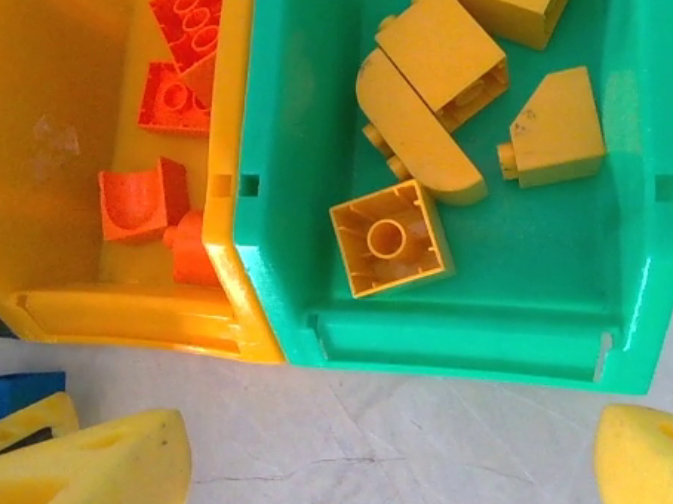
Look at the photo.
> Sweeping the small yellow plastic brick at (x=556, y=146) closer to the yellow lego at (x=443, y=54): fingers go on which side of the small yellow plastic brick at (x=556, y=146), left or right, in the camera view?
Right
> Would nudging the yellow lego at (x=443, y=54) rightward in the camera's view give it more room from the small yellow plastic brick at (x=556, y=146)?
No
